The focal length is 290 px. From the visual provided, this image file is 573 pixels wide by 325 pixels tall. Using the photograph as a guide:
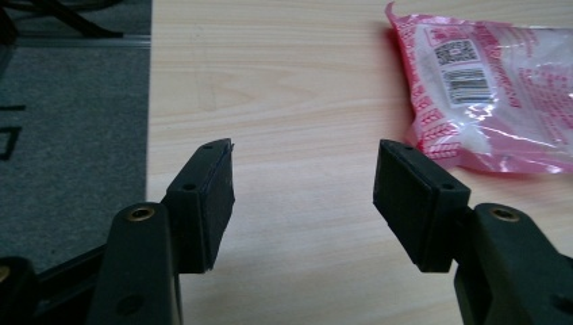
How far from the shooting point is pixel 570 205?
0.173 meters

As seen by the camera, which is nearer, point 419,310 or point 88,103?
point 419,310

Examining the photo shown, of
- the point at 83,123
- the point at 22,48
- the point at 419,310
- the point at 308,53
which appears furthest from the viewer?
the point at 22,48

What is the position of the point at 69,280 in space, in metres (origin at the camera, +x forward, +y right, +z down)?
(0.065, -0.048, 0.026)

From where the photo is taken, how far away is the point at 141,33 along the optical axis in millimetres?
1167

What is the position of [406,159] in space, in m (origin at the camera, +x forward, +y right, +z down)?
(0.092, 0.037, -0.001)

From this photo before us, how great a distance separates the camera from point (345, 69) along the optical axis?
0.215 metres

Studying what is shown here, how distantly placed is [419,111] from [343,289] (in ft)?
0.389

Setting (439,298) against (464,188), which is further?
(439,298)

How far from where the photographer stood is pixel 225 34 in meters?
0.217

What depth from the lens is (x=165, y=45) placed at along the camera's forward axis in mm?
201

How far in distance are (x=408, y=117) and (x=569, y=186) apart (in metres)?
0.106

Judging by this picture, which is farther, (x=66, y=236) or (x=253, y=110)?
(x=66, y=236)

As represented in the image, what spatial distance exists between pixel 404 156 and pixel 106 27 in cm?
140.7

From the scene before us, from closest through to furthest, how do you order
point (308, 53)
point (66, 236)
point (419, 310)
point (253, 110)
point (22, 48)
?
point (419, 310), point (253, 110), point (308, 53), point (66, 236), point (22, 48)

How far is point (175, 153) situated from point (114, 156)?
87.7 cm

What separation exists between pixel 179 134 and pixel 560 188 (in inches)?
9.06

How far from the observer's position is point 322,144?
0.171 metres

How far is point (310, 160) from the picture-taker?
16.3cm

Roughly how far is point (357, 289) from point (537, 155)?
144 millimetres

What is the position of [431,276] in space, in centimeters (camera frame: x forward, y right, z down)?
(13.6, 6.8, 5.3)

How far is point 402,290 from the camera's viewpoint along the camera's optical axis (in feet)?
0.426

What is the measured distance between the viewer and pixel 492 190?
17.1 cm
